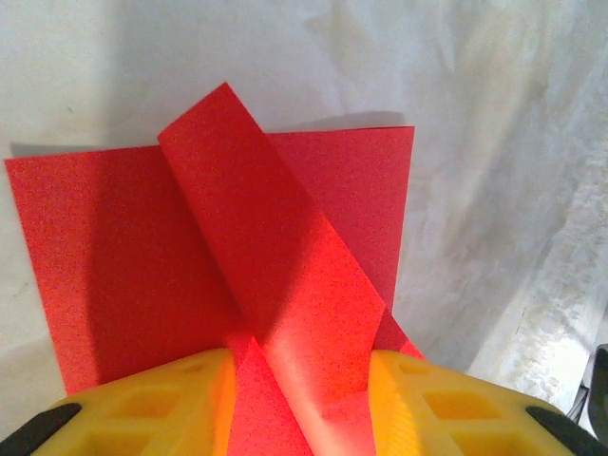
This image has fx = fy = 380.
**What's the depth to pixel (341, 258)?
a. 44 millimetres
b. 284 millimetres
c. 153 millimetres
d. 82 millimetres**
d. 82 millimetres

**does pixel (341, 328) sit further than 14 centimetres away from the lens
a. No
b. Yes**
a. No

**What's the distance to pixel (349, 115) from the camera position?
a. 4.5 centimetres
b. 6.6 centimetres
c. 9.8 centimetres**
c. 9.8 centimetres

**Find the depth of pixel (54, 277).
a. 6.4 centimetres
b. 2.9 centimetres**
a. 6.4 centimetres

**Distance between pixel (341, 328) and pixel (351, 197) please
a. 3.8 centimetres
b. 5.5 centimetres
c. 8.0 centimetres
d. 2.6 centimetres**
a. 3.8 centimetres

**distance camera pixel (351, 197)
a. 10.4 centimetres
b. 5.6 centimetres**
a. 10.4 centimetres

